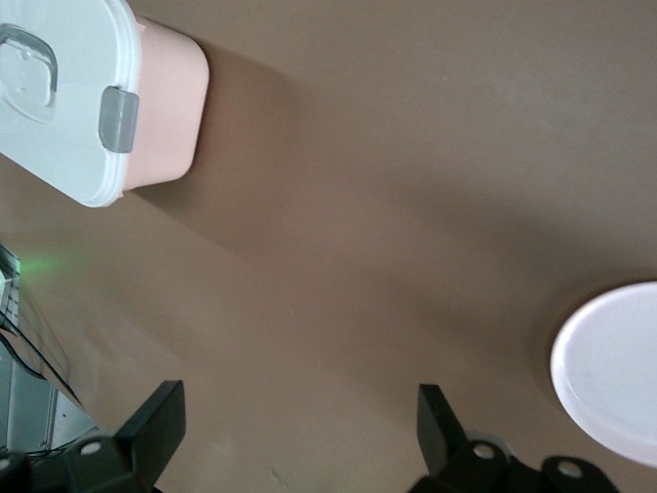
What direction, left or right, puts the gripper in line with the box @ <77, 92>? left
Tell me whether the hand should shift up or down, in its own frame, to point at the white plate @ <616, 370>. down
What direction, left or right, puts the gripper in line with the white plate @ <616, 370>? right
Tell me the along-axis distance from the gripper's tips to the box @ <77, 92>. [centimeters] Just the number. 28.9
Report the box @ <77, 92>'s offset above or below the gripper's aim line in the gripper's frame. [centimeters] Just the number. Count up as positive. 19.6
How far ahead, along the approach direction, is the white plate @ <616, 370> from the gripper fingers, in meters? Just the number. 0.218
